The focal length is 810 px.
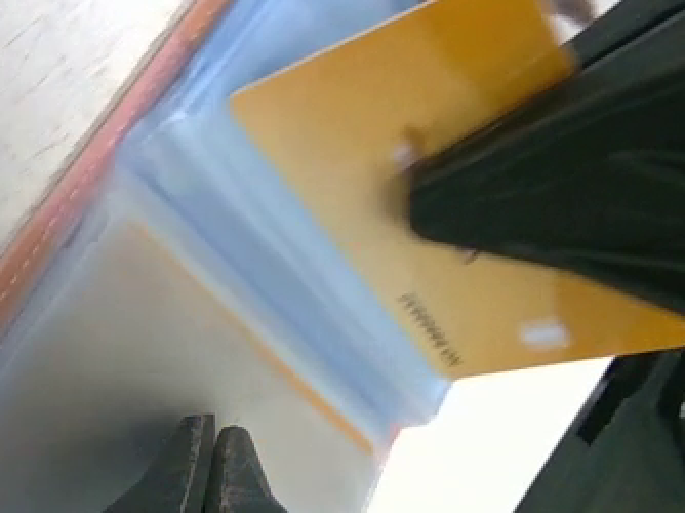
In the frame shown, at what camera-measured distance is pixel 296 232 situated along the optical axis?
15.9cm

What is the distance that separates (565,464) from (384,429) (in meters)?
0.100

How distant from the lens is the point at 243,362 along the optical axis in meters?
0.160

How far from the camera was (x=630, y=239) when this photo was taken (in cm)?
13.1

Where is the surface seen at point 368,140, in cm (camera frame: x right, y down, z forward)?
(0.4, -1.9, 14.0)

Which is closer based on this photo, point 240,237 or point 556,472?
point 240,237

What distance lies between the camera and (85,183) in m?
0.136

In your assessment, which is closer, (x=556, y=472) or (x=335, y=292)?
(x=335, y=292)

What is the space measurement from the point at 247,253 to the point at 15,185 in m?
0.046

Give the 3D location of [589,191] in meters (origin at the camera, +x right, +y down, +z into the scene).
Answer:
(0.036, -0.009, 0.126)

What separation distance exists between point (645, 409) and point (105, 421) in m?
0.218

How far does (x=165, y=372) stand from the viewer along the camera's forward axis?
146 mm

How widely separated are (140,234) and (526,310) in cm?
7.5

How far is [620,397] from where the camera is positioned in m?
0.287

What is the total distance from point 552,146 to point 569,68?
11mm

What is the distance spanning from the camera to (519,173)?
5.03 inches

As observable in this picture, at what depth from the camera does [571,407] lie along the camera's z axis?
258 millimetres

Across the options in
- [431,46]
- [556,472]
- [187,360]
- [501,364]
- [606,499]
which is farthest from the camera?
[606,499]

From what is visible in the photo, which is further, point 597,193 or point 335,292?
point 335,292

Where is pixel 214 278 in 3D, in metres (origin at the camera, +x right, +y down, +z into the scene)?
(-0.025, 0.004, 0.153)

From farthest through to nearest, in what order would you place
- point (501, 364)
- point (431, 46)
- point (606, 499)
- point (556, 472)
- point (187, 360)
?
point (606, 499)
point (556, 472)
point (501, 364)
point (187, 360)
point (431, 46)

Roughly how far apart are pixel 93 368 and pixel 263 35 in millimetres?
69

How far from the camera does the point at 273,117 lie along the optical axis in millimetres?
144
